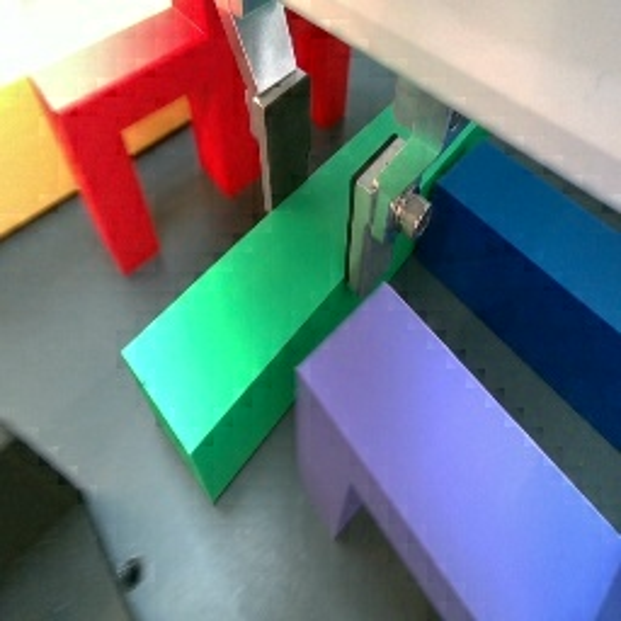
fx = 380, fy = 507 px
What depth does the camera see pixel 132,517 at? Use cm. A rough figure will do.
About 13 cm

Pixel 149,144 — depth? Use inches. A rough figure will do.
About 9 in

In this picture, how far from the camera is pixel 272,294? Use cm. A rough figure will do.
About 14 cm

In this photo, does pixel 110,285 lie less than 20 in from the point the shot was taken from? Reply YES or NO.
YES

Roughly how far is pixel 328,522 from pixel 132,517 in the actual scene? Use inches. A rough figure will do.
About 3 in

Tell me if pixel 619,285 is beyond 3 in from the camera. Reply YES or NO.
YES

